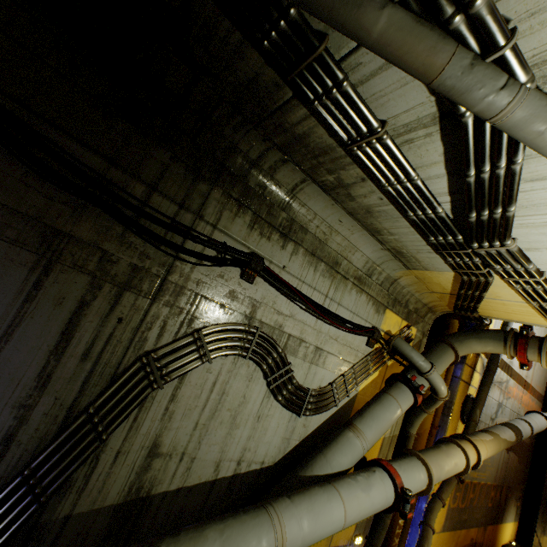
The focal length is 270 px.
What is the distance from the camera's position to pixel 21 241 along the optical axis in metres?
2.44

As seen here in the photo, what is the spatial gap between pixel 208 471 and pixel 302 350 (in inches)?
80.7

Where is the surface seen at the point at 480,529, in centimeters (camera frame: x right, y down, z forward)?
(705, 871, 930)

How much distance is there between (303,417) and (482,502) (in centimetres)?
973

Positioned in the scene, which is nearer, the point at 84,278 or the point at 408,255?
the point at 84,278

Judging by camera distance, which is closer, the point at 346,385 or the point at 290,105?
the point at 290,105

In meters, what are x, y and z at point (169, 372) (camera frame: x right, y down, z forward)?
(-1.19, 1.14, 3.15)

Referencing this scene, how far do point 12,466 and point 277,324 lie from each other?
3.06 meters

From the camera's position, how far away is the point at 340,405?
4.94 metres

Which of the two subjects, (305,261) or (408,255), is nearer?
(305,261)

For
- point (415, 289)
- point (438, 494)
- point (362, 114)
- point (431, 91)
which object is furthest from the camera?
point (438, 494)

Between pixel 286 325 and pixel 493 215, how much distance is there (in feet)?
9.18

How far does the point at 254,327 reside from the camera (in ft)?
12.3

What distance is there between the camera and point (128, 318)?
2.95 m

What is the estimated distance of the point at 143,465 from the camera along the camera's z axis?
312 cm

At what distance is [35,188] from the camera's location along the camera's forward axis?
8.08 ft

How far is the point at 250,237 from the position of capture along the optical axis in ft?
12.2

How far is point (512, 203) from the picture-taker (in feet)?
8.16

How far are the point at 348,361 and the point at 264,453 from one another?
2051 millimetres

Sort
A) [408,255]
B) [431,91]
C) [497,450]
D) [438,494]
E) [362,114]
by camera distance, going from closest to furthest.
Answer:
[431,91]
[362,114]
[408,255]
[497,450]
[438,494]

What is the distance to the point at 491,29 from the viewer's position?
1458mm

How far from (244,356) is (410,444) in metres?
4.74

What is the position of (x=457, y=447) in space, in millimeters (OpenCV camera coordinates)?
(3564, 3366, 5293)
